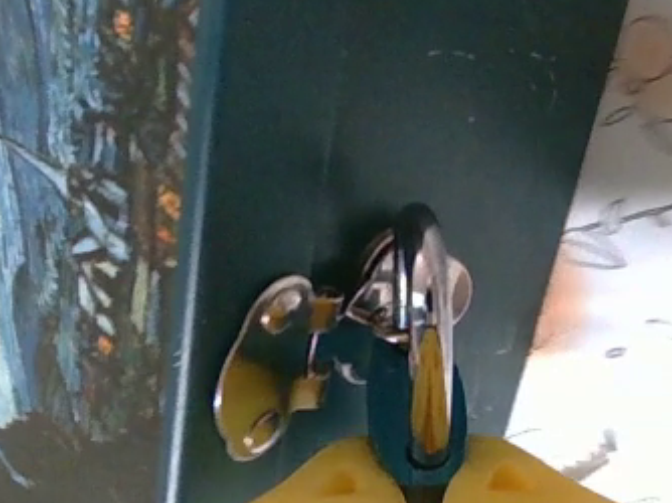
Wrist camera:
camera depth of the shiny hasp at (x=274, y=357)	3.2 inches
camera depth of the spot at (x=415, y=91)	3.2 inches
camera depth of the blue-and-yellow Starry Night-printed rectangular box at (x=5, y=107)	3.8 inches
